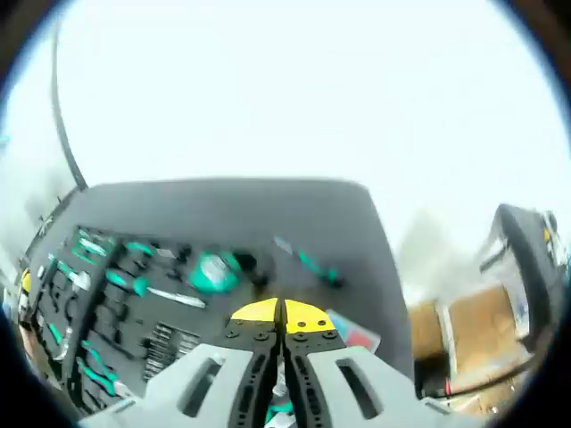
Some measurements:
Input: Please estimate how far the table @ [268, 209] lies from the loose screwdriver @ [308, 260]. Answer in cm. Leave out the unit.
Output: 13.3
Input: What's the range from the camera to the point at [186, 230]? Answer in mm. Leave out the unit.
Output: 312
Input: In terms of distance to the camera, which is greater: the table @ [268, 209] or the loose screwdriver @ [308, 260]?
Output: table
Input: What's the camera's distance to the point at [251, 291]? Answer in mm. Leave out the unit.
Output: 206
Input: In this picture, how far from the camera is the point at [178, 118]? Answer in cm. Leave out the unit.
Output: 38.8
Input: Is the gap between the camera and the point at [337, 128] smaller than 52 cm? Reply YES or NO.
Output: YES
